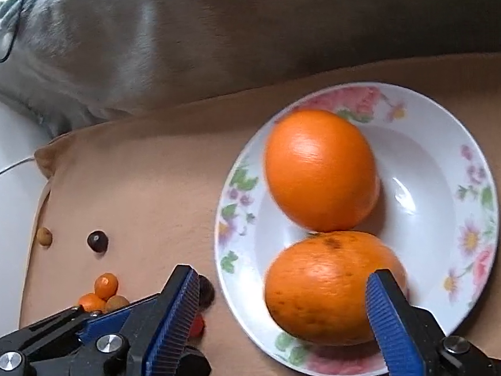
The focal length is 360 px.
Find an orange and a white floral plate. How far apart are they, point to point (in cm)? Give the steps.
Orange: at (320, 165), depth ≈ 18.0 cm
White floral plate: at (435, 214), depth ≈ 18.9 cm
Difference in the image plane ≈ 7.3 cm
Depth difference = 18.9 - 18.0 = 0.9 cm
Total distance = √(difference in the image plane² + depth difference²) = √(7.3² + 0.9²) = 7.4 cm
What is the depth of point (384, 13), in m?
0.183
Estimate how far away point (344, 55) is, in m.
0.228
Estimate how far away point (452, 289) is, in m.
0.161
